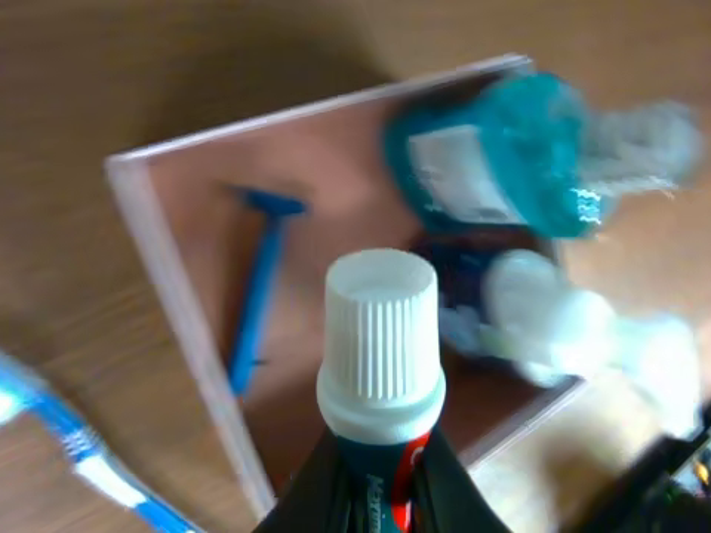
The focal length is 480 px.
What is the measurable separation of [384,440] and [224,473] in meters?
0.246

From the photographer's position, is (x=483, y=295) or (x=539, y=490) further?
(x=539, y=490)

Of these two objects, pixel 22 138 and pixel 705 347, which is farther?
pixel 705 347

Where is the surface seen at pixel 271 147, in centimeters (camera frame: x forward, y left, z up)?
(27.8, 4.7, 6.8)

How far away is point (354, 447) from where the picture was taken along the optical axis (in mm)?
72

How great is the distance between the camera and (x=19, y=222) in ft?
0.756

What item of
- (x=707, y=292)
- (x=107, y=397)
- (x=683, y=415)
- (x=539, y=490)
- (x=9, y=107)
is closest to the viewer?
(x=683, y=415)

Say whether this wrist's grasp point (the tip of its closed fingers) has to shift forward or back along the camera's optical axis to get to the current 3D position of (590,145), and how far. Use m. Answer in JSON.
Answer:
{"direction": "forward", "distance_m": 0.084}

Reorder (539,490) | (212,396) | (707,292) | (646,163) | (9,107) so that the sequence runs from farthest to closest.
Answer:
(707,292), (539,490), (212,396), (9,107), (646,163)

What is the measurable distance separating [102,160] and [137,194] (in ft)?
0.071

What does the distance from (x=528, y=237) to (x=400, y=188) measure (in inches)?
3.45

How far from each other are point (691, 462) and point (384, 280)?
1.858 feet

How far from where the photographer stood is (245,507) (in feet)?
0.953

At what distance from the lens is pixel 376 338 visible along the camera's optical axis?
64 mm

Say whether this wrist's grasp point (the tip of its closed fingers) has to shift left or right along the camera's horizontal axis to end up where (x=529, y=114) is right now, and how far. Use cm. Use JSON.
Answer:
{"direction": "right", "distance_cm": 6.8}

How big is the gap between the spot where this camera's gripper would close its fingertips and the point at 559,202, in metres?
0.153

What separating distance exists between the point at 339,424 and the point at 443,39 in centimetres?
31.4

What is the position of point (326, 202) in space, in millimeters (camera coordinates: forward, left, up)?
(296, 17, 39)

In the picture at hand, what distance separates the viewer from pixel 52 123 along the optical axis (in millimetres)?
232

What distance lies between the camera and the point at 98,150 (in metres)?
0.241

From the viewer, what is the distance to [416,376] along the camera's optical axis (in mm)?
69

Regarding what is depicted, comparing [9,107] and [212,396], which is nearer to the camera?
[9,107]

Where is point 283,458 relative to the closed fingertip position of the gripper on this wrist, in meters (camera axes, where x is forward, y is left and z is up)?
(0.203, 0.049, -0.084)

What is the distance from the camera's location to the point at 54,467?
245mm

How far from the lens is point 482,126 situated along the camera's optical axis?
0.220 meters

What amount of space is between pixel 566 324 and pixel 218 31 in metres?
0.233

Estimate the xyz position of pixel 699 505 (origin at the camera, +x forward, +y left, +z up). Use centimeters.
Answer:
(42.3, -32.1, -22.3)
